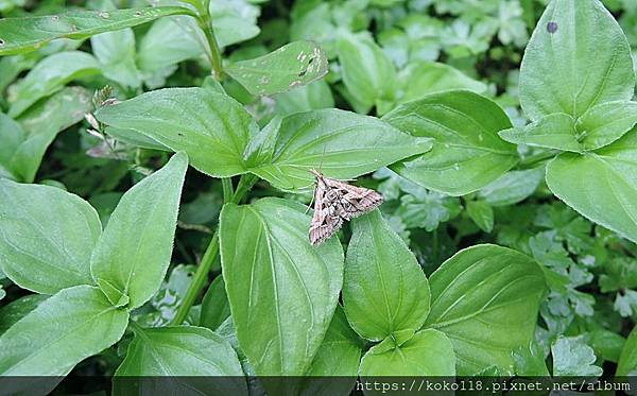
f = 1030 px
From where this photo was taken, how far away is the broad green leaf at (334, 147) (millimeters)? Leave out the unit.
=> 259
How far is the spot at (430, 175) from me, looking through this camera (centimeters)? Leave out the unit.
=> 26.0
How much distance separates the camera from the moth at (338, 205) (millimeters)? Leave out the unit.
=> 244
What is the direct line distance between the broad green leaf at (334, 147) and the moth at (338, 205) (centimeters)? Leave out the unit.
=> 2.1
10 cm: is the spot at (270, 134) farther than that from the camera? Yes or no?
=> Yes
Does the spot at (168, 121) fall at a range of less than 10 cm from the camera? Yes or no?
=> No
